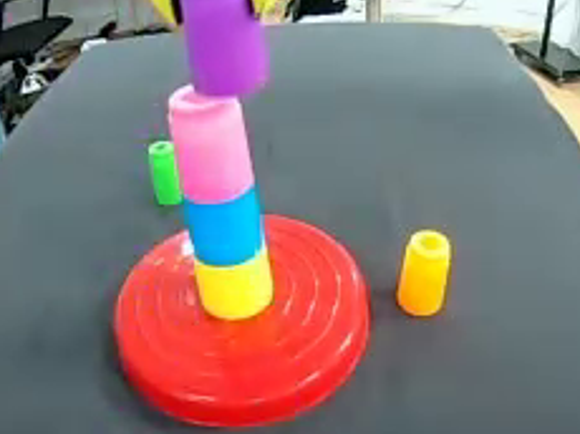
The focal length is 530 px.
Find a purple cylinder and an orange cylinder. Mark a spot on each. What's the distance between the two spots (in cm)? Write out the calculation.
Purple cylinder: at (223, 29), depth ≈ 19.7 cm
Orange cylinder: at (424, 273), depth ≈ 33.3 cm
Difference across the image ≈ 15.0 cm
Depth difference = 33.3 - 19.7 = 13.6 cm
Total distance = √(difference across the image² + depth difference²) = √(15.0² + 13.6²) = 20.2 cm
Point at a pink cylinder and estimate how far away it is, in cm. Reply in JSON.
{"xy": [208, 145], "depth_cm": 25.2}
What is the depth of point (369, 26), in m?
0.749
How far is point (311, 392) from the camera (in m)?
0.311
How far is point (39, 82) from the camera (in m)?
1.913
